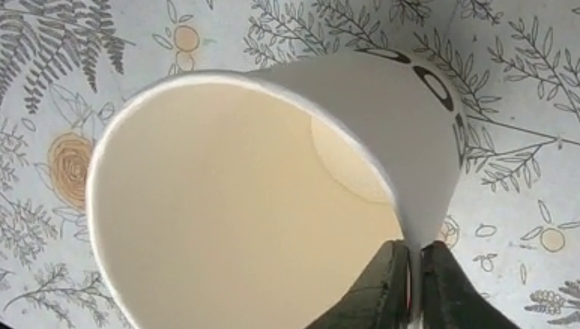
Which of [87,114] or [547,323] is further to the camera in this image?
[87,114]

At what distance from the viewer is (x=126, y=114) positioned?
164mm

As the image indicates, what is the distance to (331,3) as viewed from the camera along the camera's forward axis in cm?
25.2

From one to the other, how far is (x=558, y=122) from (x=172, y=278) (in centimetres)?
13.8

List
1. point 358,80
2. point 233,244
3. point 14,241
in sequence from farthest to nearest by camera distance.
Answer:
point 14,241
point 233,244
point 358,80

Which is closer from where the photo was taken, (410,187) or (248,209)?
(410,187)

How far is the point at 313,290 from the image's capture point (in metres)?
0.200

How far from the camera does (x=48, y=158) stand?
35.3cm

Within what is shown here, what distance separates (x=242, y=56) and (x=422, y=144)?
0.447 ft

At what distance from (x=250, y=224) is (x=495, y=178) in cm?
9.4

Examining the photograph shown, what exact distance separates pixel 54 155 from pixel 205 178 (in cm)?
17.8

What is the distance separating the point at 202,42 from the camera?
288 mm

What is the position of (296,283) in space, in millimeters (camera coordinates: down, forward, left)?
(36, 201, -3)

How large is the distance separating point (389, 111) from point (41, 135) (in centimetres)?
24.5

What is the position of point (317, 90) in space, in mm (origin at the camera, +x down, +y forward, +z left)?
(-16, 143, -6)

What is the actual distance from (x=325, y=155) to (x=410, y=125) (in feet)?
0.249

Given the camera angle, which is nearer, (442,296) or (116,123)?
(442,296)

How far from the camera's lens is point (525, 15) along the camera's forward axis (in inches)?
8.47

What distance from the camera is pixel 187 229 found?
0.638 ft

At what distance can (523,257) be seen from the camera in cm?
23.8

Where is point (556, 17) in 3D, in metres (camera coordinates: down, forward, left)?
(-0.051, 0.210, -0.091)

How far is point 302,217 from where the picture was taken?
21.7 cm

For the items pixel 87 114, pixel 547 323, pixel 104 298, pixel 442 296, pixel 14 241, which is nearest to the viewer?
pixel 442 296
